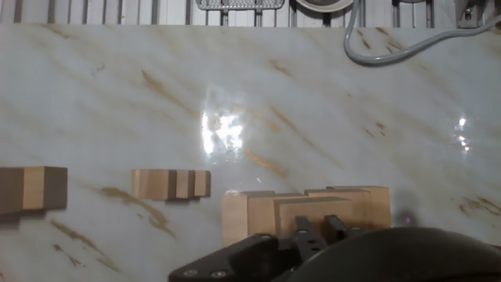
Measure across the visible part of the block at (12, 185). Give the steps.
Actual size ≈ 4.8 cm
Endpoints: (12, 168), (12, 212)
Size in the image = 212 - 168 = 44 px
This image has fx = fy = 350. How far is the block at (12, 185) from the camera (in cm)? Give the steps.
Depth = focal length * actual size / size in the image = 350 * 4.8 / 44 = 38.2 cm
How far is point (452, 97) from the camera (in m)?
0.455
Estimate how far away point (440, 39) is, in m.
0.460
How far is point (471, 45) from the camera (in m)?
0.460
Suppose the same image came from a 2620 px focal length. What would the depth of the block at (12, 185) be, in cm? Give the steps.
Depth = focal length * actual size / size in the image = 2620 * 4.8 / 44 = 285.8 cm
